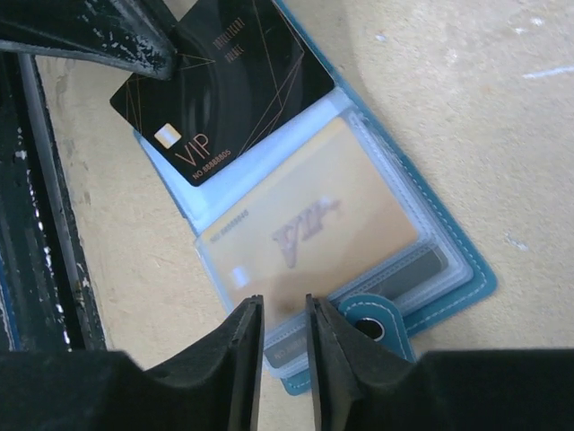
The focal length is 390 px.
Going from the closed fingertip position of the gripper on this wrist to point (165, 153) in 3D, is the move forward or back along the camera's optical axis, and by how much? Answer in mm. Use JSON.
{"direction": "forward", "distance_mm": 33}

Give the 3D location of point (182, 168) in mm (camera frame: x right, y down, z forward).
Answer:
(-48, -22, 181)

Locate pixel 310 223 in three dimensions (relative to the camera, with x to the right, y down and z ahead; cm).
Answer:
(0.9, 0.3, 15.2)

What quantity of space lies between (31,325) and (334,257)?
252 mm

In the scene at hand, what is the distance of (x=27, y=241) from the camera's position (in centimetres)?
27.8

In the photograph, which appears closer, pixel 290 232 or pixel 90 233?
pixel 290 232

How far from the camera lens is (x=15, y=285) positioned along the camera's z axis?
287 millimetres

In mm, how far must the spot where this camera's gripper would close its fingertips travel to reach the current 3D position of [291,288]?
14

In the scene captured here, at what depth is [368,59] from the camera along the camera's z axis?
6.07 inches

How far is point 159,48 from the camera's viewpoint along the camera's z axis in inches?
5.63

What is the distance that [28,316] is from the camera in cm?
28.2

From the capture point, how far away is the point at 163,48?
0.143 meters

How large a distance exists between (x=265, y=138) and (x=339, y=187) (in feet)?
0.136

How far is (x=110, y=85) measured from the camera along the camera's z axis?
22.8cm

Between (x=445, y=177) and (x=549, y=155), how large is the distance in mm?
33

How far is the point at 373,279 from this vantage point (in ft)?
0.456

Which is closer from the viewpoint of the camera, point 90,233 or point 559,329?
point 559,329

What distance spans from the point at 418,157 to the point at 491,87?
0.034 m

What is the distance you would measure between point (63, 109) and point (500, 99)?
0.824ft

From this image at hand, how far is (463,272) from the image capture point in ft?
0.424

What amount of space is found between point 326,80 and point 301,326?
97 mm

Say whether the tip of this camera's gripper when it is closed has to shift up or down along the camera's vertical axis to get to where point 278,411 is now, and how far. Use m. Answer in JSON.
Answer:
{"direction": "down", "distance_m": 0.058}

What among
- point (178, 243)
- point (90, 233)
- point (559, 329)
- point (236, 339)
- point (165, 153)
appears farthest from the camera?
point (90, 233)

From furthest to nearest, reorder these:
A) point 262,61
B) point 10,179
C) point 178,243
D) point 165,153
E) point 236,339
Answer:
point 10,179
point 178,243
point 165,153
point 262,61
point 236,339

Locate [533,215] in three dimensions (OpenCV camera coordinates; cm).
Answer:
(8.4, 0.0, 13.1)

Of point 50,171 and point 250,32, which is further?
point 50,171

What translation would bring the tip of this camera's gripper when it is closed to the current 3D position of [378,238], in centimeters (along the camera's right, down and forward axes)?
(3.3, -3.0, -0.8)
